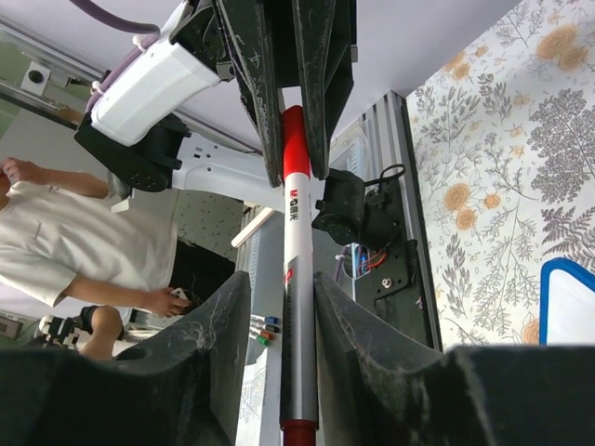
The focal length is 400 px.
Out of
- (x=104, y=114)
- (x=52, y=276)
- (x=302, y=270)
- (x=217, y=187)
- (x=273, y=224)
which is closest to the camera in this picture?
(x=302, y=270)

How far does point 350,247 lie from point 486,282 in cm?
26.8

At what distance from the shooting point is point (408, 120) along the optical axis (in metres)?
0.72

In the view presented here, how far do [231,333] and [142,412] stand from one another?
45 mm

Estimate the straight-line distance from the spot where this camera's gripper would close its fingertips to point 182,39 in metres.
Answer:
0.25

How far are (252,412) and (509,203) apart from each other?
0.54 metres

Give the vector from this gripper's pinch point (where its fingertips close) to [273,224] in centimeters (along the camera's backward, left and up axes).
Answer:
(-84.8, 5.3, 1.6)

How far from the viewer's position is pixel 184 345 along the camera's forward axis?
0.08m

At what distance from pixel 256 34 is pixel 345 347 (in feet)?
0.46

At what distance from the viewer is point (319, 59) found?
169 millimetres

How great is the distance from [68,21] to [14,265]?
892 mm

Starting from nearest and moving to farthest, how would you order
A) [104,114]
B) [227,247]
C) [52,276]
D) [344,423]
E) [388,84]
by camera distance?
[344,423]
[104,114]
[388,84]
[52,276]
[227,247]

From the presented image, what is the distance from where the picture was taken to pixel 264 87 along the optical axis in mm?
170

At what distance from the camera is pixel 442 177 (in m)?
0.58

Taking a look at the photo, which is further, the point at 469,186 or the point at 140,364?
the point at 469,186

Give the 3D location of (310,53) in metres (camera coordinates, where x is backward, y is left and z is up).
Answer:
(-0.169, -0.005, 0.071)

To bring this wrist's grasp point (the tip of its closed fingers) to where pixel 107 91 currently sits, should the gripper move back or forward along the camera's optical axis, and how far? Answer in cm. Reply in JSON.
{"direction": "forward", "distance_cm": 26.0}

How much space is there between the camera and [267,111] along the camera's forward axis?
0.17m

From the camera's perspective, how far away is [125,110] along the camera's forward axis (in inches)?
15.82

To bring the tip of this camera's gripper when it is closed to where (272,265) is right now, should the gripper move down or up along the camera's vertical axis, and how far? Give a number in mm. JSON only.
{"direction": "down", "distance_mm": 76}

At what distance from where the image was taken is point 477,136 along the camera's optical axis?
55.9 centimetres

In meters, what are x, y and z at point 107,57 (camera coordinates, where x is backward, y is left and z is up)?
(-0.721, 0.348, 0.304)

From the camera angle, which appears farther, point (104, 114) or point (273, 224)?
point (273, 224)

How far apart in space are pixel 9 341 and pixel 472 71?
3.89m

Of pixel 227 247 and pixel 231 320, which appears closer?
pixel 231 320

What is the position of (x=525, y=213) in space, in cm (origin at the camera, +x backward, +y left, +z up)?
(-45.9, -25.6, 1.1)

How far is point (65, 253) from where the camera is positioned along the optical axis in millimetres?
1301
